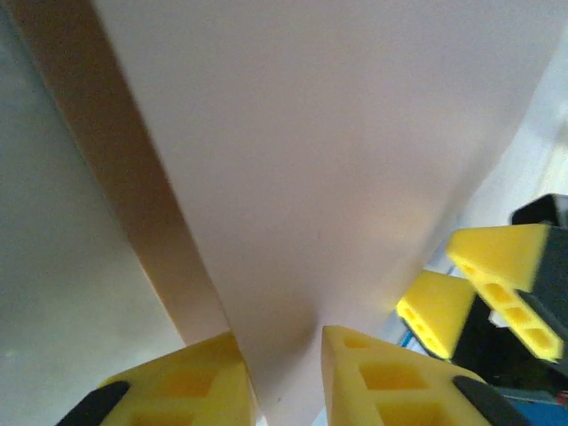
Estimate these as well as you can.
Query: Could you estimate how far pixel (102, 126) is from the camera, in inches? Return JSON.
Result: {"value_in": 2.4}
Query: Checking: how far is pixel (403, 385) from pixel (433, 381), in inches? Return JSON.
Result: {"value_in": 0.4}
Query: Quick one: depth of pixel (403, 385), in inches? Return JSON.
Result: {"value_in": 2.8}
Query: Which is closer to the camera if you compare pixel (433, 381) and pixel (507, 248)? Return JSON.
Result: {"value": "pixel (433, 381)"}
